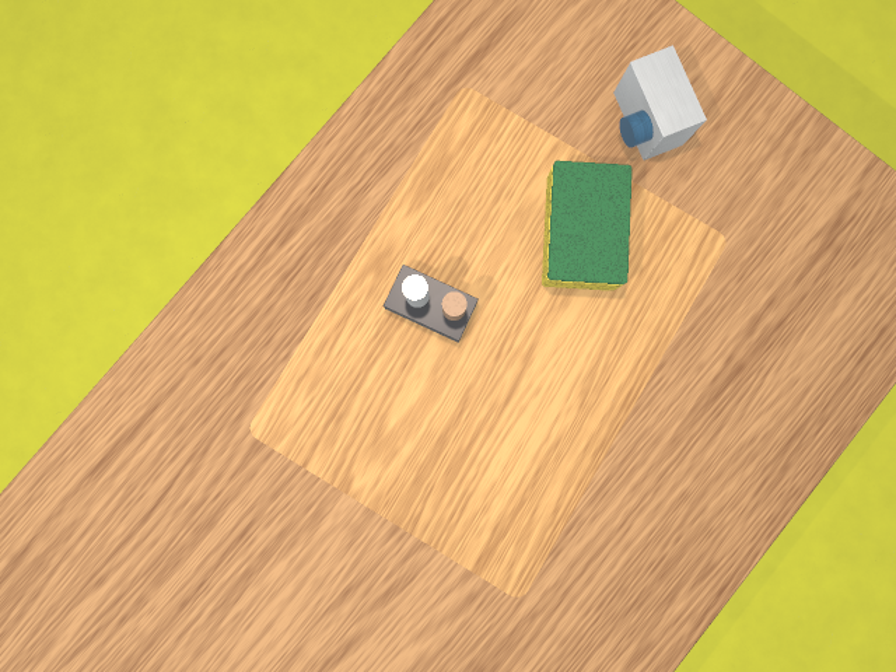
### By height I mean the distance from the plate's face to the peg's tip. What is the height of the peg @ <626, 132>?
0.017 m

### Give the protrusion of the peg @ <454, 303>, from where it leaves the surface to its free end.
0.032 m

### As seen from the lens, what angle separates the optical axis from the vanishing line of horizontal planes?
85 degrees

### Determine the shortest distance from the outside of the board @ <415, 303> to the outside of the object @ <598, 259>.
0.058 m

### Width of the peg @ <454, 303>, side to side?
0.020 m

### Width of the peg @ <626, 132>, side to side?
0.026 m

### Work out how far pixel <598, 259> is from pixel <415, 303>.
0.152 m

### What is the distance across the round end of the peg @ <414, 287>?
0.020 m

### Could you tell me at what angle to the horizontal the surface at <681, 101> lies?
0 degrees

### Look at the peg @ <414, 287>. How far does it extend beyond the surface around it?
0.043 m

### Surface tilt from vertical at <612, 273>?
90 degrees

